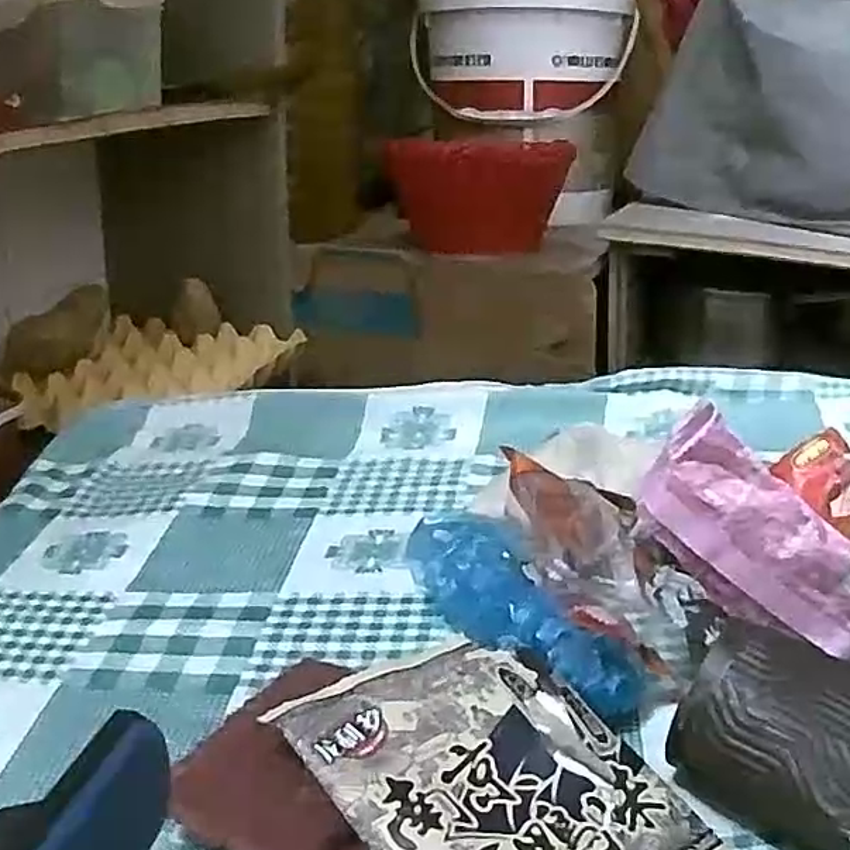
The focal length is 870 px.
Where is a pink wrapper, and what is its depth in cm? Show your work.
Position in the image: (767, 560)
Opposite edges: (726, 609), (816, 513)
Size in pixels = sqrt((816 - 726)^2 + (609 - 513)^2) = 132 px
Actual size: about 4.6 cm
Distance from the camera = focal length * actual size / size in pixels = 870 * 4.6 / 132 = 30.3 cm
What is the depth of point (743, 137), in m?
1.02
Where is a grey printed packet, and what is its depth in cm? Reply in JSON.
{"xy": [516, 821], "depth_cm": 23.9}
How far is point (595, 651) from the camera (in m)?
0.30
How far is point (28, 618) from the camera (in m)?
0.36
